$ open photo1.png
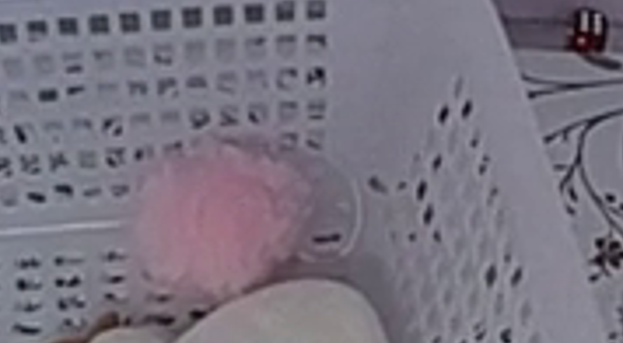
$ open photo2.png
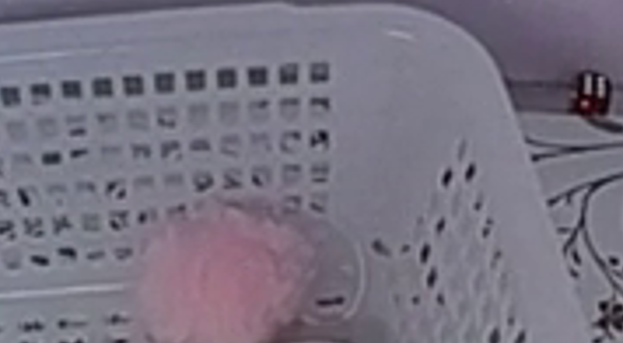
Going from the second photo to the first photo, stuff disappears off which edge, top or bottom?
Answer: top
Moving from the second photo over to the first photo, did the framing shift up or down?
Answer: down
